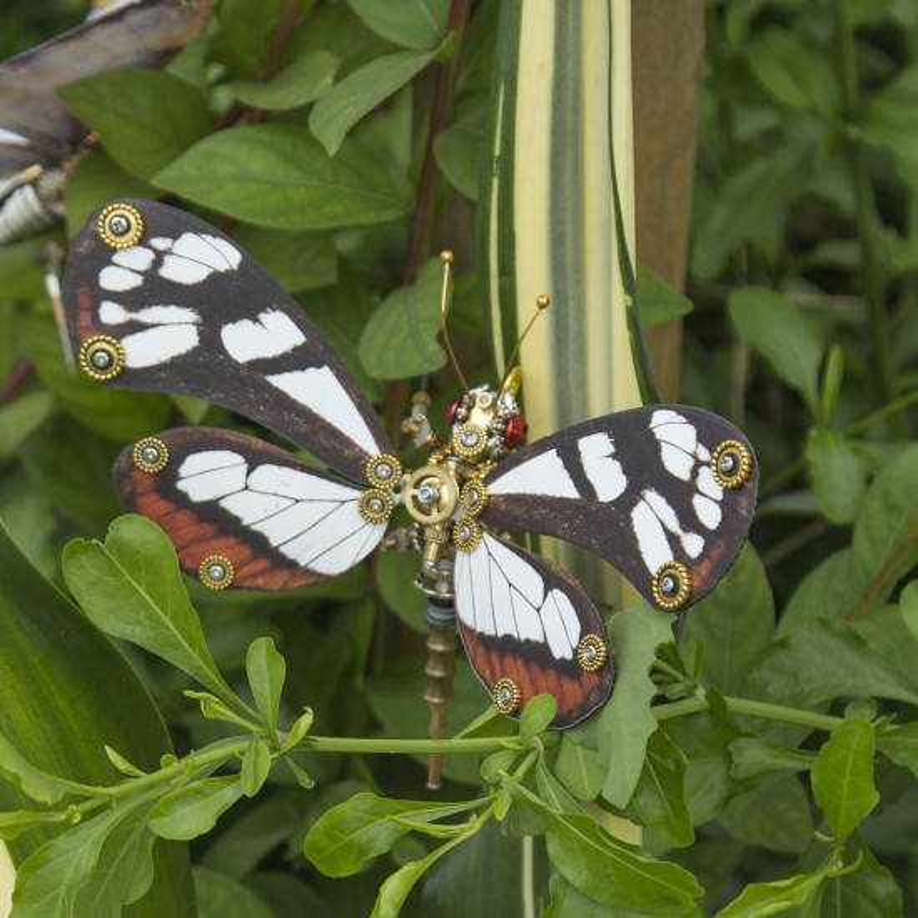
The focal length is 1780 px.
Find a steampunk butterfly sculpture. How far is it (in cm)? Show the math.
Pixel: (449, 501)
Edge pixels: (69, 321), (700, 596)
Apparent span = sqrt((700 - 69)^2 + (596 - 321)^2) = 688 px
Actual span: about 11.9 cm
Distance from the camera = focal length * actual span / apparent span = 1780 * 11.9 / 688 = 30.8 cm
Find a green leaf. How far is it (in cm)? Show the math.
Pixel: (287, 181)
Edge pixels: (157, 174), (411, 197)
Apparent span = sqrt((411 - 157)^2 + (197 - 174)^2) = 255 px
Actual span: about 4.8 cm
Distance from the camera = focal length * actual span / apparent span = 1780 * 4.8 / 255 = 33.5 cm
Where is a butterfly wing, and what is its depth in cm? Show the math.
Pixel: (211, 331)
Edge pixels: (74, 241), (388, 448)
Apparent span = sqrt((388 - 74)^2 + (448 - 241)^2) = 376 px
Actual span: about 6.6 cm
Distance from the camera = focal length * actual span / apparent span = 1780 * 6.6 / 376 = 31.2 cm
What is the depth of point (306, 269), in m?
0.35
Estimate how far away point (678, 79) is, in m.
0.34
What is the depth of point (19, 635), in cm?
29.6
